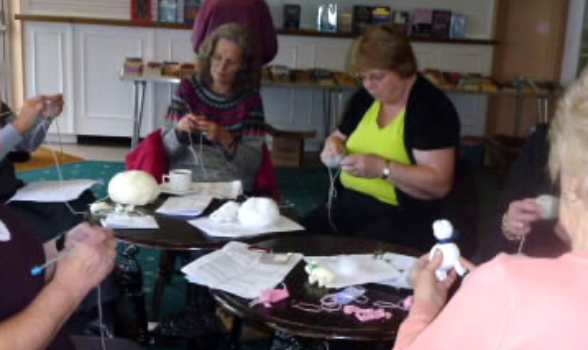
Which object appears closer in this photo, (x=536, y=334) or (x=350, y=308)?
(x=536, y=334)

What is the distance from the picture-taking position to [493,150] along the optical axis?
7.14m

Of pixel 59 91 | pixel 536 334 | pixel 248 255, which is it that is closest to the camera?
pixel 536 334

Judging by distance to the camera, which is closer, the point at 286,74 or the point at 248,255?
the point at 248,255

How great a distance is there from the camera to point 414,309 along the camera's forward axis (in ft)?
4.51

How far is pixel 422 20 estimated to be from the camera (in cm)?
773

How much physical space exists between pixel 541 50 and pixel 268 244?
21.7 feet

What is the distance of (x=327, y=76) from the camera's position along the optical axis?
7.10 m

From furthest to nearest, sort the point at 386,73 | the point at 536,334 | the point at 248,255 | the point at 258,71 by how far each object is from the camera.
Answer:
the point at 258,71
the point at 386,73
the point at 248,255
the point at 536,334

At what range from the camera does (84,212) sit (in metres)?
2.62

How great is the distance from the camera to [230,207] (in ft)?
8.05

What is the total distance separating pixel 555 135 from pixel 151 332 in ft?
7.20

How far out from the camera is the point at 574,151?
1.11 m

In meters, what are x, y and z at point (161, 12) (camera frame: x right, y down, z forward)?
(-1.22, -1.51, 7.31)

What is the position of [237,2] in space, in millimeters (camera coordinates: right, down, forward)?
(-394, -1218, 5523)

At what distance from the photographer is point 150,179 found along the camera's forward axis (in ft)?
8.55

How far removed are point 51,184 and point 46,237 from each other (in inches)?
7.7

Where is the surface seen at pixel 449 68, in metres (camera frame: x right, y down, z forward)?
(1.61, -1.10, 7.84)

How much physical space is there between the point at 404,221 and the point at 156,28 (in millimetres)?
5035

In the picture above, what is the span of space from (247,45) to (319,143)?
4.47 meters

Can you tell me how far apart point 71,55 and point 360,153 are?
5.06 m

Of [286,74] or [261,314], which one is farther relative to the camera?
[286,74]

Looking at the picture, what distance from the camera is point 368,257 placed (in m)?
2.14
